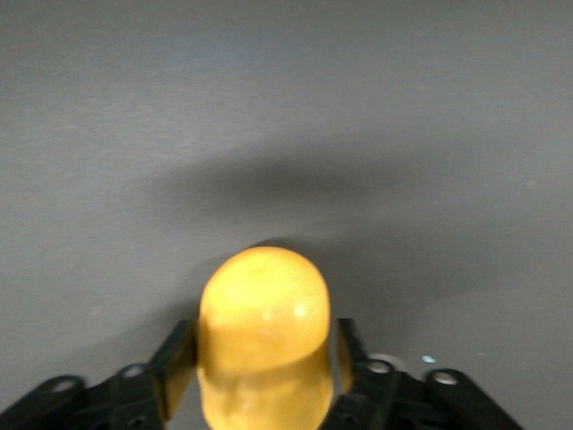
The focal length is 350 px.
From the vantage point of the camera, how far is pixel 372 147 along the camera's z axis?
0.574ft

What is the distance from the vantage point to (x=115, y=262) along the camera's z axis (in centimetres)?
16.6

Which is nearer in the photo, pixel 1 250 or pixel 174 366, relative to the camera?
pixel 174 366

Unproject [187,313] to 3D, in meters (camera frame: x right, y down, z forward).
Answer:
(-0.051, 0.048, 0.175)

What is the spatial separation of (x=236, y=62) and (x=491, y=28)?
130 mm

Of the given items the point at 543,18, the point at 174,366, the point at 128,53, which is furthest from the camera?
the point at 543,18

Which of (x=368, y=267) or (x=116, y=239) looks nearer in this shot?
(x=116, y=239)

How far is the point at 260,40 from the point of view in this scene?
16.0 centimetres

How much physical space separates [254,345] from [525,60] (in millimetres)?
195

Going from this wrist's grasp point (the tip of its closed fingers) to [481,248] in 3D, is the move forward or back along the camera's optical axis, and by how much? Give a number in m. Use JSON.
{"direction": "forward", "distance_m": 0.028}

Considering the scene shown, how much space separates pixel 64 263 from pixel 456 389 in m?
0.17

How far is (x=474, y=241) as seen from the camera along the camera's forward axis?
0.627 ft

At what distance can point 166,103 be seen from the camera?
158 mm

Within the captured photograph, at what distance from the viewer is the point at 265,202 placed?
17.2 centimetres

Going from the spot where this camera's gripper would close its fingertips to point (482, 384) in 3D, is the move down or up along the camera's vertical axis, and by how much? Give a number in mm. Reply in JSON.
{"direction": "down", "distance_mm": 38}

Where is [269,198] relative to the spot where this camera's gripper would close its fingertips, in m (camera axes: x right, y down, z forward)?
(0.000, -0.072, 0.007)

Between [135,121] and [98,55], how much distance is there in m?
0.03

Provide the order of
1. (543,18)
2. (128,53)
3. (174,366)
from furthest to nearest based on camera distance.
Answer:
(543,18), (128,53), (174,366)

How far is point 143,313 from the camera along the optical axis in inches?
6.76

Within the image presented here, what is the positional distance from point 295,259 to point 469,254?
105 millimetres

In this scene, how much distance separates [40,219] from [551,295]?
0.28 meters

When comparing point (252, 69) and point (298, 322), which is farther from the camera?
point (252, 69)

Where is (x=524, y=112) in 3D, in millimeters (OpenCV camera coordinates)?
(125, -57, 183)

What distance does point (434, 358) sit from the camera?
0.653ft

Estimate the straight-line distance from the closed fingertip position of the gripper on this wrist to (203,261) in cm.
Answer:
5.3

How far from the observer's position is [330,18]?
0.16m

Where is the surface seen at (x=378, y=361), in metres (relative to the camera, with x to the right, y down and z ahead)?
(0.030, 0.048, 0.115)
